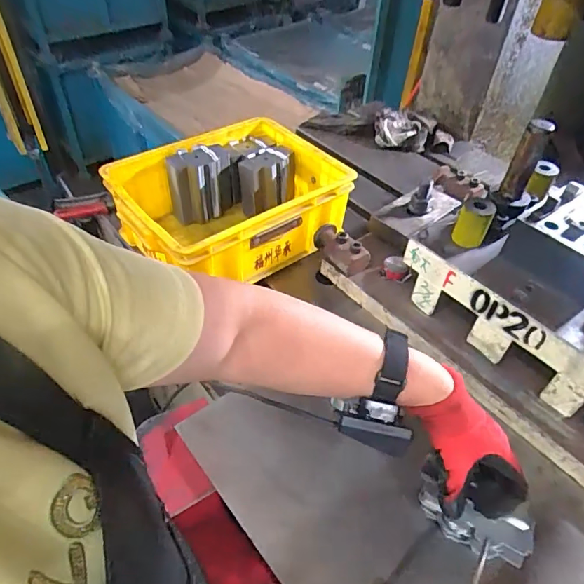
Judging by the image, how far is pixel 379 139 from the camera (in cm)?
118.1

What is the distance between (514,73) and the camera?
1230mm

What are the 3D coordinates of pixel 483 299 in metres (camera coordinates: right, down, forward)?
(0.250, 0.009, 0.598)

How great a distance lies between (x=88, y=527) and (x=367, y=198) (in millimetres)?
901

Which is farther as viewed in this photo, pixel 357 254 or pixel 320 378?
pixel 357 254

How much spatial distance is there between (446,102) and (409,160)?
0.760ft

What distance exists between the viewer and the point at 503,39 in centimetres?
107.9

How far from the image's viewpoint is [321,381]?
1.384 ft

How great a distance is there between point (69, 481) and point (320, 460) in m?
0.37

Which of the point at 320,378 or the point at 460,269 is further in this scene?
the point at 460,269

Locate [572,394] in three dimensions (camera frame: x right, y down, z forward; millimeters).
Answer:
(338, 124, 550)

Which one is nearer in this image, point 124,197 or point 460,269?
point 460,269

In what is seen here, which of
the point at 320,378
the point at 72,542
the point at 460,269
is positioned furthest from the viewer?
the point at 460,269

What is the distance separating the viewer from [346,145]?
120.5 cm

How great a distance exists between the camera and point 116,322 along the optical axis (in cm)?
28.1

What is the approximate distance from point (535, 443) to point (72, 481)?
0.55 metres

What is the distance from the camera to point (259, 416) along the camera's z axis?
591mm

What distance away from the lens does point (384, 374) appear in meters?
0.41

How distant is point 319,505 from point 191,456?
164mm

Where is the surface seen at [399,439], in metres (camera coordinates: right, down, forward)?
(0.099, 0.136, 0.418)

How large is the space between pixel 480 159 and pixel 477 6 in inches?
13.45

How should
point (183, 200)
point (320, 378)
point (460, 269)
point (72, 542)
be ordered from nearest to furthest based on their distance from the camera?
1. point (72, 542)
2. point (320, 378)
3. point (460, 269)
4. point (183, 200)
